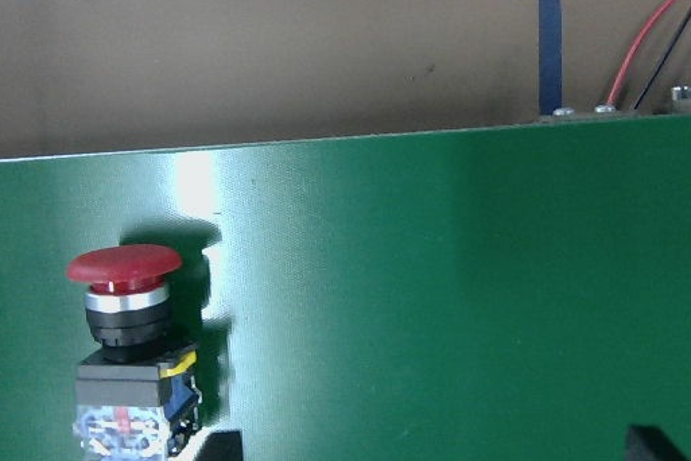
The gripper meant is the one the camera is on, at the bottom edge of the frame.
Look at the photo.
the red button side relative to gripper (left/right) - Left.
end effector to the red button axial - 7 cm.
